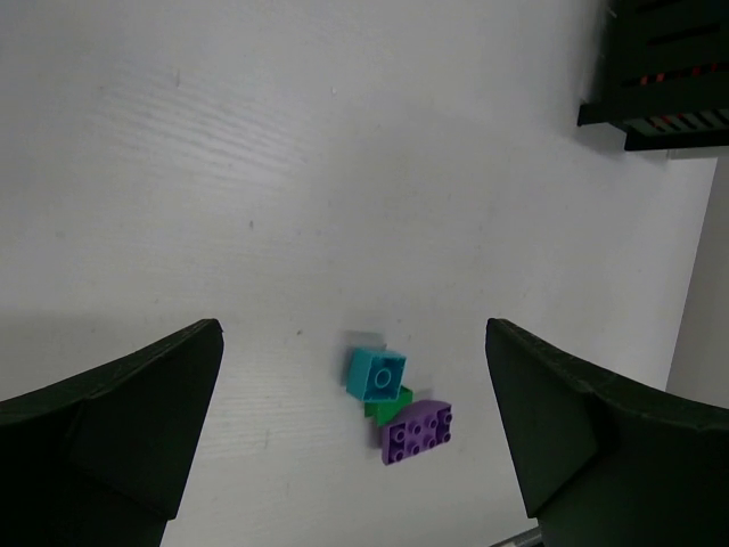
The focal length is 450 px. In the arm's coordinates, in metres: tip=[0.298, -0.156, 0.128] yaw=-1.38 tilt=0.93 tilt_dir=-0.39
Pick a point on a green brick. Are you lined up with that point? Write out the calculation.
Green brick: pixel (383, 413)
Going straight down, the gripper lands at: (228, 282)
Gap right in the image ~ 0.100 m
Gap up in the image ~ -0.101 m
Image right, in the arm's axes = (cos(yaw), sin(yaw)) = (cos(-1.38), sin(-1.38)) = (0.190, -0.982)
Image up, in the arm's axes = (-sin(yaw), cos(yaw)) = (0.982, 0.190)
Move = gap right * image right + gap up * image up = 0.100 * (0.190, -0.982) + (-0.101) * (0.982, 0.190) = (-0.080, -0.117) m
New position = tip + move = (0.298, -0.156) + (-0.080, -0.117) = (0.218, -0.273) m
Distance to move = sqrt((-0.080)**2 + (-0.117)**2) = 0.142 m
Lined up (within 0.02 m)? 0.142 >= 0.02, so no
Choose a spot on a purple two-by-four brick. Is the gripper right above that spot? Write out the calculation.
Purple two-by-four brick: pixel (422, 426)
Going straight down, the gripper lands at: (228, 282)
Gap right in the image ~ 0.134 m
Gap up in the image ~ -0.121 m
Image right, in the arm's axes = (cos(yaw), sin(yaw)) = (cos(-1.38), sin(-1.38)) = (0.190, -0.982)
Image up, in the arm's axes = (-sin(yaw), cos(yaw)) = (0.982, 0.190)
Move = gap right * image right + gap up * image up = 0.134 * (0.190, -0.982) + (-0.121) * (0.982, 0.190) = (-0.093, -0.155) m
New position = tip + move = (0.298, -0.156) + (-0.093, -0.155) = (0.205, -0.311) m
Distance to move = sqrt((-0.093)**2 + (-0.155)**2) = 0.181 m
Lined up (within 0.02 m)? 0.181 >= 0.02, so no
